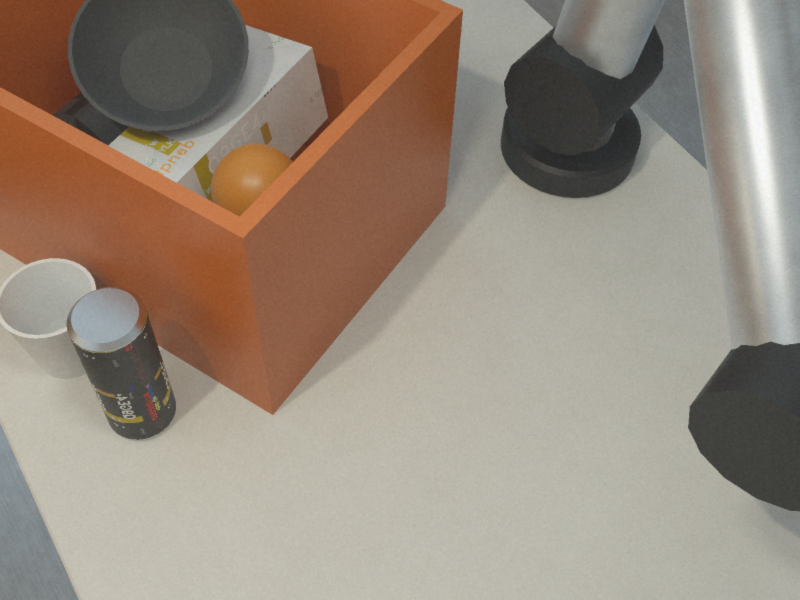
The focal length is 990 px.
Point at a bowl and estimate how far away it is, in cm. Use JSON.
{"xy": [158, 59], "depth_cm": 75.8}
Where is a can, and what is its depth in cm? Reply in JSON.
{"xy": [122, 361], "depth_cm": 66.7}
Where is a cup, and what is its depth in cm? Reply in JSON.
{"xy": [45, 311], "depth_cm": 79.3}
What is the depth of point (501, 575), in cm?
70.4
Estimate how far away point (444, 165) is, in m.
0.849
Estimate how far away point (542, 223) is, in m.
0.895
